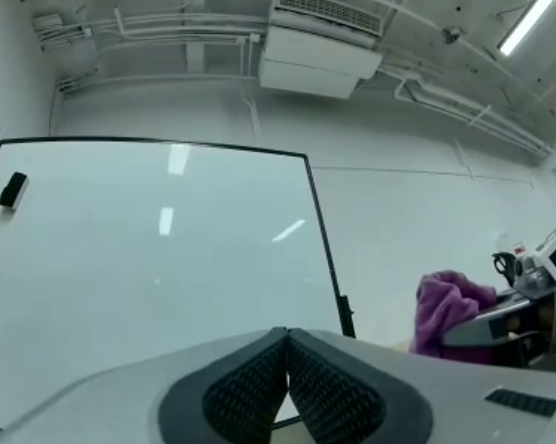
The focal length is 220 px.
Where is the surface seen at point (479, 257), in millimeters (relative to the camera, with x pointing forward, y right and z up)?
(1791, 1975, -349)

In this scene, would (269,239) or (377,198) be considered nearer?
(269,239)

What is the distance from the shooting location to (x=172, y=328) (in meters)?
0.514

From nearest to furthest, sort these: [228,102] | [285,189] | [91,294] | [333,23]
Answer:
[91,294] < [285,189] < [333,23] < [228,102]

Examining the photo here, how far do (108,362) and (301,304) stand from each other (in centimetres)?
54.1

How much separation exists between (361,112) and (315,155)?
2.974ft

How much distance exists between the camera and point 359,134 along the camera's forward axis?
2028 millimetres

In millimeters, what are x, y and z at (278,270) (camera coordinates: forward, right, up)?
(675, 0, -146)

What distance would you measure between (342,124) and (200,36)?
1.470 meters

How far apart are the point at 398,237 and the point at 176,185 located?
65.45 inches

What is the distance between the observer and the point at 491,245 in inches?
74.17

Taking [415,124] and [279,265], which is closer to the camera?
[279,265]

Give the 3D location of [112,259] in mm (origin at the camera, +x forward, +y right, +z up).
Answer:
(523, -438, -101)

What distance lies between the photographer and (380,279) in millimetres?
1543

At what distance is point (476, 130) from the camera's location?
2.727 m

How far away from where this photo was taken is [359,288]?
1492 millimetres

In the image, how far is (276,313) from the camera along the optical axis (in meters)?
0.619

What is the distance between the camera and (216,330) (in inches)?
21.64

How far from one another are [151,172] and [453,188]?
2694 millimetres

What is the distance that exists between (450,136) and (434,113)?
393 millimetres

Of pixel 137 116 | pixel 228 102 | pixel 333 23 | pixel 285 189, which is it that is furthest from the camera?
pixel 228 102

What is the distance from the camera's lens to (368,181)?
1843 mm
